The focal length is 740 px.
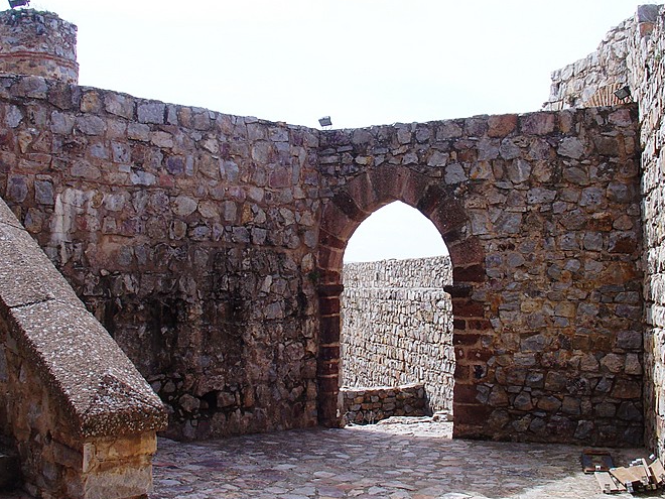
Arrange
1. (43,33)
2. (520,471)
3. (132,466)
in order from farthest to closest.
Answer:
(43,33), (520,471), (132,466)

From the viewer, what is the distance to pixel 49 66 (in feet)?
33.8

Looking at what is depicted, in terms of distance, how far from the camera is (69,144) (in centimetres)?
666

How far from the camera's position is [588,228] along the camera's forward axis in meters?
7.42

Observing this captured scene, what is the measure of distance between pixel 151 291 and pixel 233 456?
1737 mm

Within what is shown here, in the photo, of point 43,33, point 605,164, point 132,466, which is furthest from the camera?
point 43,33

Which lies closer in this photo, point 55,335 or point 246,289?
point 55,335

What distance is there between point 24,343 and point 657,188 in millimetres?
5221

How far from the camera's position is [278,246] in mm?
8048

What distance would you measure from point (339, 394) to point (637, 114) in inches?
170

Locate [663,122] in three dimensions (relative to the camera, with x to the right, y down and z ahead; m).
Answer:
(2.62, -1.00, 5.87)

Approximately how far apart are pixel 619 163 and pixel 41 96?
552 centimetres

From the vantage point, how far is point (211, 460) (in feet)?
21.2

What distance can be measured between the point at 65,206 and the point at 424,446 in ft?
13.6

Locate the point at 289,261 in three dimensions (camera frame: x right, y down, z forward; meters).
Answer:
(-0.47, 0.13, 8.13)

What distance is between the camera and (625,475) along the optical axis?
571 cm

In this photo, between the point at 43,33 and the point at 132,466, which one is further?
the point at 43,33

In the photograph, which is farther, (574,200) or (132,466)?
(574,200)

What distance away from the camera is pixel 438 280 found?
1546cm

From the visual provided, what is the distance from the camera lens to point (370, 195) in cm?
815

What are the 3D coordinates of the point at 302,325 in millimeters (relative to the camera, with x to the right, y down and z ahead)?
(-328, 832, 8157)

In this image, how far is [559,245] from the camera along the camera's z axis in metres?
7.48

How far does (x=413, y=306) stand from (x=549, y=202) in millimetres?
6598
